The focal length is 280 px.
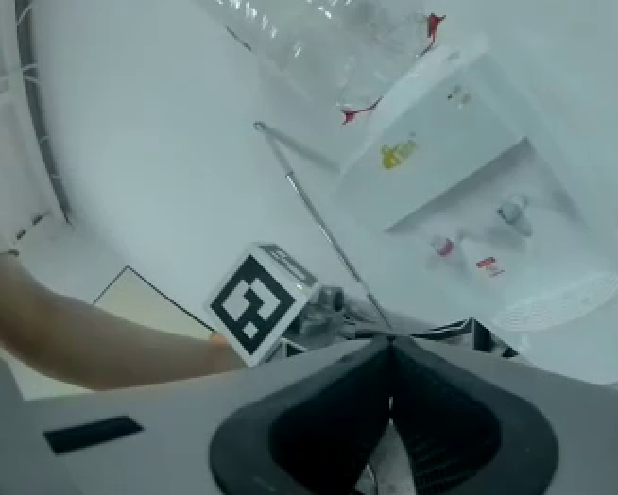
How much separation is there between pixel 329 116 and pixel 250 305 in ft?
1.91

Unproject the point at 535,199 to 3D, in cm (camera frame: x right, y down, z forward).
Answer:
(27.6, -5.3, 27.6)

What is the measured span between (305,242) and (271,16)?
0.81 meters

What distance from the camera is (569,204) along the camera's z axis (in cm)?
25.0

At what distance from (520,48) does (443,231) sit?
0.38 meters

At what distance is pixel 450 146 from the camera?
0.880ft

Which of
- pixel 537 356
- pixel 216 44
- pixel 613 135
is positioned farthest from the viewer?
pixel 216 44

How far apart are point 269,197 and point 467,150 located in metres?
0.80

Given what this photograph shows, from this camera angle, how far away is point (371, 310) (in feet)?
4.05

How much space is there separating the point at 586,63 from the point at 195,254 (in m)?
1.83

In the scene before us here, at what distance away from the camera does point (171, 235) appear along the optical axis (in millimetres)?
1686

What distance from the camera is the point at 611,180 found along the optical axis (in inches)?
15.48

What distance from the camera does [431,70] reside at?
0.27m

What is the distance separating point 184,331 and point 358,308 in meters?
2.18

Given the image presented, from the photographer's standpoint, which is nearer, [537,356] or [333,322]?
[333,322]

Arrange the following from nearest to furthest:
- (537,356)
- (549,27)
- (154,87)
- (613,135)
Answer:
(549,27) < (613,135) < (537,356) < (154,87)

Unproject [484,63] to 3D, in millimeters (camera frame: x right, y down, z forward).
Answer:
(153, -167, 191)

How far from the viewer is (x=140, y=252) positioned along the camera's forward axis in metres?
2.31

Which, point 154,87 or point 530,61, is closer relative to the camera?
point 530,61

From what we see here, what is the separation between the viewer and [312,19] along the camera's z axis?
0.32 m

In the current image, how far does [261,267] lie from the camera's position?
21.1 cm

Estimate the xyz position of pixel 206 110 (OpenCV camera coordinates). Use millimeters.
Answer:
(-340, -416, 854)

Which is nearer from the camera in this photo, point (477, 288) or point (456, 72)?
point (456, 72)
